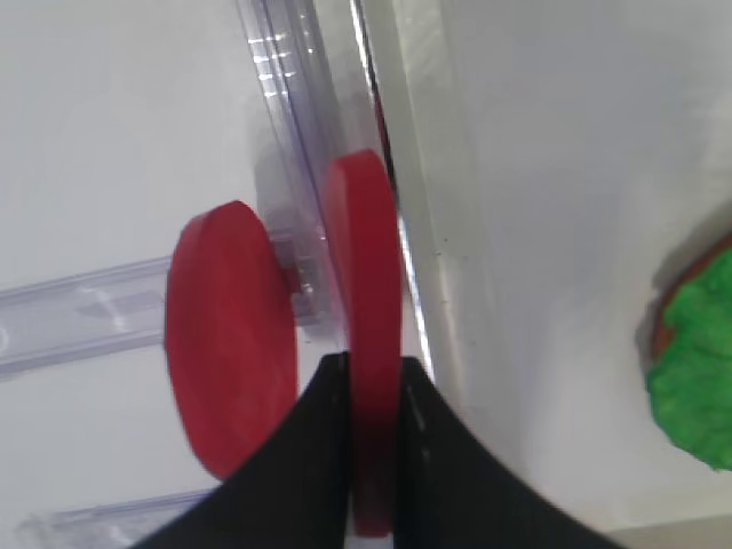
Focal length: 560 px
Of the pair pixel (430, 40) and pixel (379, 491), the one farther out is pixel (430, 40).
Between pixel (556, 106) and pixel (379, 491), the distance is 13.1 centimetres.
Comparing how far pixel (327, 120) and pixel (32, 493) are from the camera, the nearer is pixel (327, 120).
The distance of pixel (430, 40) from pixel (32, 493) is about 25.9 centimetres.
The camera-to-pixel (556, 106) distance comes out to 17.7 centimetres.
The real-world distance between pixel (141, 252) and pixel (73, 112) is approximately 5.2 centimetres.
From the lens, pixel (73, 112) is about 18.4 centimetres away.
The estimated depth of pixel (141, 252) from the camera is 20.4 centimetres.
